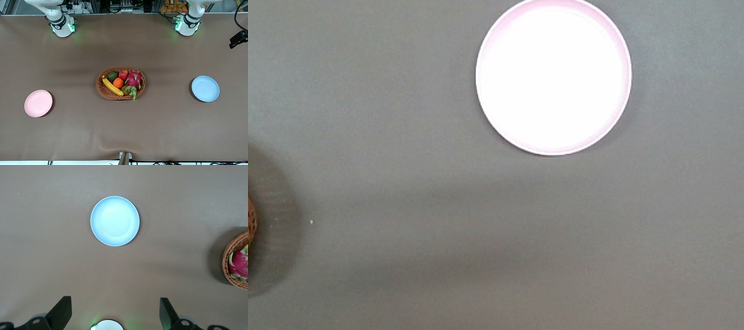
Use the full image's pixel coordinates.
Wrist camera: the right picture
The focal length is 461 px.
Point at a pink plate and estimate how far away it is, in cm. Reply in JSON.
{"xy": [554, 75], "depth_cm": 59.0}
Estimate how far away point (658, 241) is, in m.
0.645
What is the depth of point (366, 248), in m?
0.659
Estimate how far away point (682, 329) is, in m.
0.675
